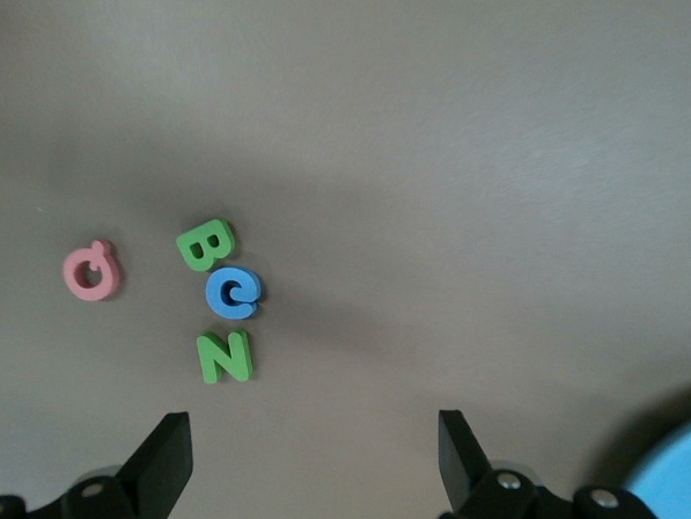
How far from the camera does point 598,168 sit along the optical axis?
240mm

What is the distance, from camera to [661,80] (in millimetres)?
230

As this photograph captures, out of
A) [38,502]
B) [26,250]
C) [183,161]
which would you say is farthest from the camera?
[38,502]

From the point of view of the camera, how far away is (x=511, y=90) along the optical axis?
9.37 inches

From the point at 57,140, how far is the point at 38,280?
90mm

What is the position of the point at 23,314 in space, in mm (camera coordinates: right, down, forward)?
(-211, 36, 290)

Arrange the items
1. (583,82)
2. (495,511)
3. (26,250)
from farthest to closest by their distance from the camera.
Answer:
(26,250) → (583,82) → (495,511)

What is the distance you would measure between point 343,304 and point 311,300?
19 mm

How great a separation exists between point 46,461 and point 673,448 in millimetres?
391

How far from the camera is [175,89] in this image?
0.26 meters

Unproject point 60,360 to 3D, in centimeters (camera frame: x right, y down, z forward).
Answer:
(-18.9, 6.7, 29.4)

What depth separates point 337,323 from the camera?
27.0cm

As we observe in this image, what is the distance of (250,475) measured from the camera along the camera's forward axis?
0.966 ft

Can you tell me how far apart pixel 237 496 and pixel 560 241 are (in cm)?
26.1

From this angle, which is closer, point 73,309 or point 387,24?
point 387,24

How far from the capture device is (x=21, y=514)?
0.329ft

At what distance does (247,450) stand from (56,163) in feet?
0.71

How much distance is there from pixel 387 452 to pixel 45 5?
0.33 metres

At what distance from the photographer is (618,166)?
0.785 feet

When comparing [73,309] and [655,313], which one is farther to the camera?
[73,309]

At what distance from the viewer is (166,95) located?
25.6 cm

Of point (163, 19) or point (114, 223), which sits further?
point (114, 223)

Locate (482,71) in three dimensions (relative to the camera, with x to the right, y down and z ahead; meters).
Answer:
(0.073, -0.100, 0.238)
